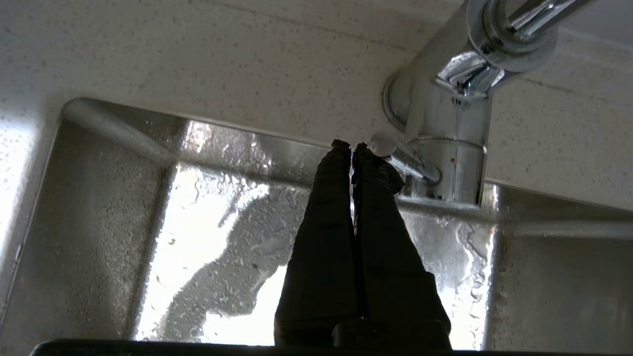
From where the picture was taken, the spot at (165, 108) is about 24.1 cm away.
From where the picture was taken, the spot at (83, 256) is about 29.4 cm away.
From where the picture was taken, the spot at (179, 80) is about 24.5 cm away.
From where the picture was taken, the spot at (259, 98) is about 25.2 cm away.
From where the picture was taken, the spot at (143, 78) is about 24.0 cm away.
